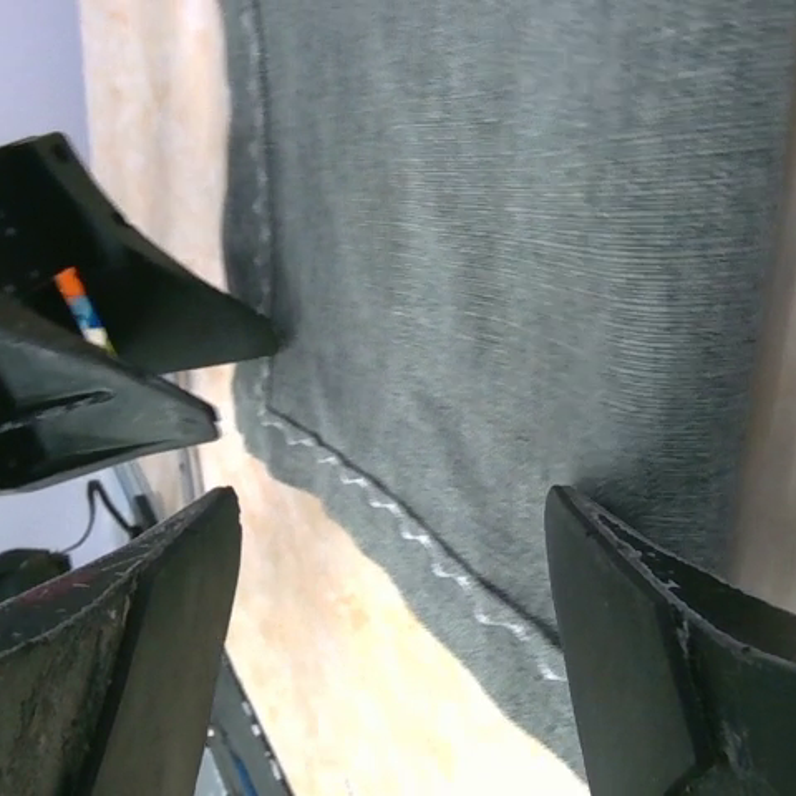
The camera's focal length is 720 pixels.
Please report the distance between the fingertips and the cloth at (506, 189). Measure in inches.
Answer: about 3.0in
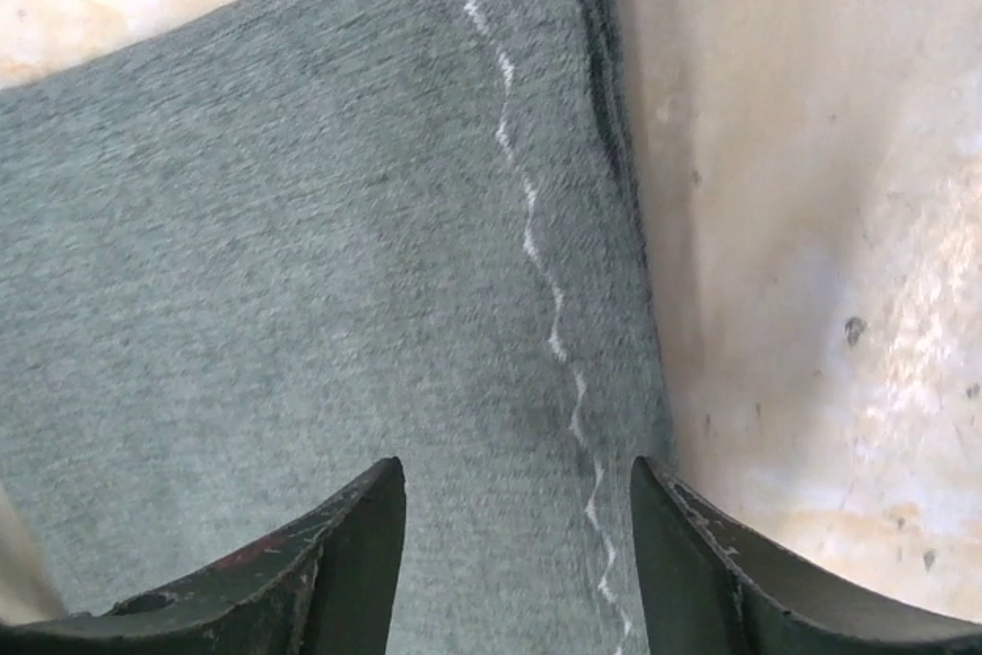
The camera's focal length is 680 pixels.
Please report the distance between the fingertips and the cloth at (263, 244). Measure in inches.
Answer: about 3.6in
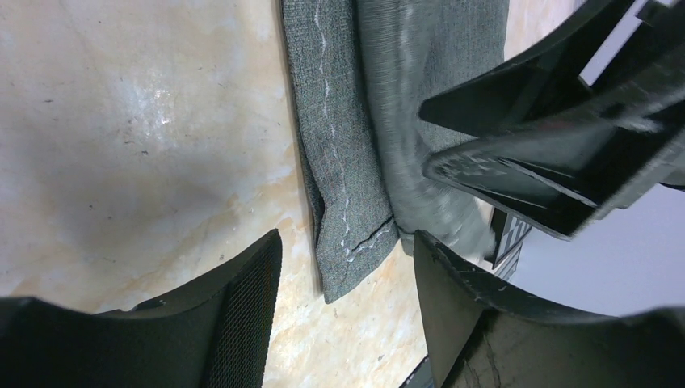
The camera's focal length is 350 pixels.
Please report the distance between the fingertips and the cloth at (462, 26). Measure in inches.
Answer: about 8.3in
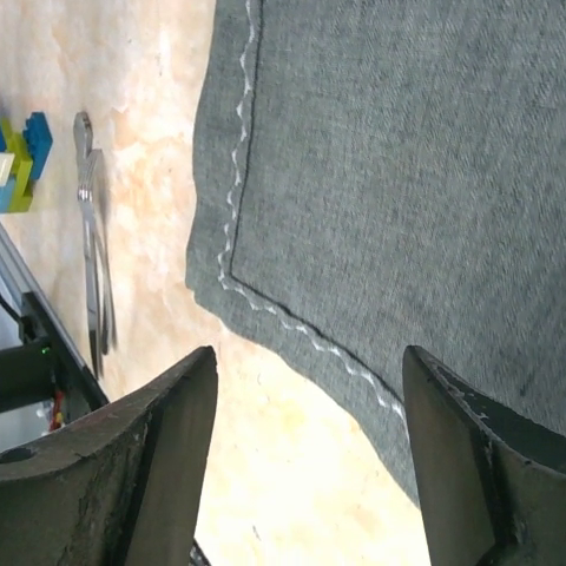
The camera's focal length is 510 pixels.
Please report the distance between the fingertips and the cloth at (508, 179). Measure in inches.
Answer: about 3.4in
